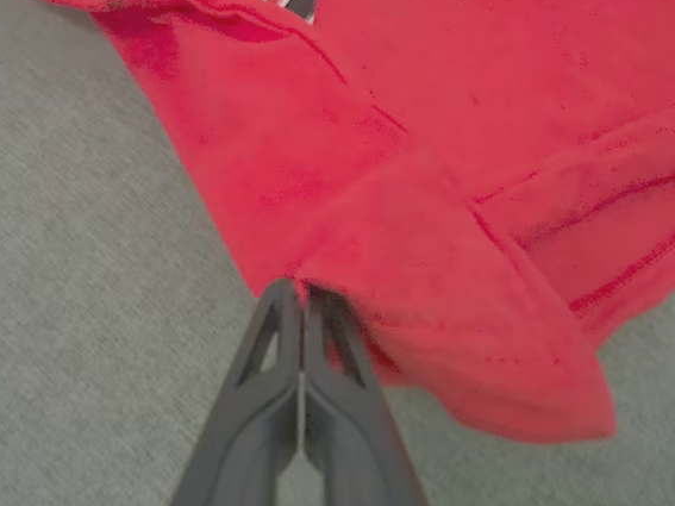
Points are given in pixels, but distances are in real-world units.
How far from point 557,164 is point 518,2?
8.1 centimetres

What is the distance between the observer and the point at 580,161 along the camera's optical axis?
0.635ft

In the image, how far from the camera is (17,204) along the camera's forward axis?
0.710ft

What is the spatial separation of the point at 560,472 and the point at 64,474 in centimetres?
15.4

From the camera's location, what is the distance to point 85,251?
20.9 centimetres

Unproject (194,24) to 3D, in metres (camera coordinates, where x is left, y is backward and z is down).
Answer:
(0.050, -0.194, -0.079)

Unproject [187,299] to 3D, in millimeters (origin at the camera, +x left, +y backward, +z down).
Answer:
(52, -201, 16)

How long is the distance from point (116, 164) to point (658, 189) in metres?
0.192

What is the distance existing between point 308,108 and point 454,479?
0.389 ft

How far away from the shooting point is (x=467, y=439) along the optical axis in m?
0.186

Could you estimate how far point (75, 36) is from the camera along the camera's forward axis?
240mm

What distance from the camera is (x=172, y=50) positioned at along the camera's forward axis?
0.659ft

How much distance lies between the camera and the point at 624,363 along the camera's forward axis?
191mm

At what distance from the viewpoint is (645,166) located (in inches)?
7.65

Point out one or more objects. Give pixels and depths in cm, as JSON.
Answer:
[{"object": "garment", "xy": [545, 61], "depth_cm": 21.9}]
